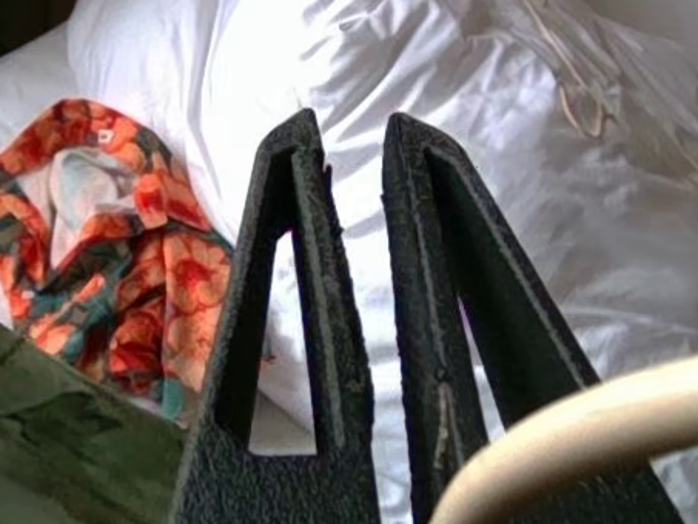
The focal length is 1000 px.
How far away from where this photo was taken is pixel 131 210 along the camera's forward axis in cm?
100.2

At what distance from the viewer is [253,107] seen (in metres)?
1.035

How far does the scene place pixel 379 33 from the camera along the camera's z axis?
0.963 metres

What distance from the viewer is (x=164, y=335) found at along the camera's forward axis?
0.958 metres

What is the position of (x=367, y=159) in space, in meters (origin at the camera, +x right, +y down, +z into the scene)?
(0.016, -0.101, 0.973)

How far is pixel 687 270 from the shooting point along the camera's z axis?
1029 mm

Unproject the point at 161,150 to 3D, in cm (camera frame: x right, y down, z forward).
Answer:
(-21.3, -12.6, 109.6)

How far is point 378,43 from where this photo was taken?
0.962m

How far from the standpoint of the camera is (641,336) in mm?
981

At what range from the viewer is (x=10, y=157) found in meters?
1.129

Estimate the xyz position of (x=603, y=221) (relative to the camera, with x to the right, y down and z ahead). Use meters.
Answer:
(0.244, -0.041, 0.983)

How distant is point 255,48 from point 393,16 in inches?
6.07

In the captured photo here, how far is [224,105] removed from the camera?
3.535 ft
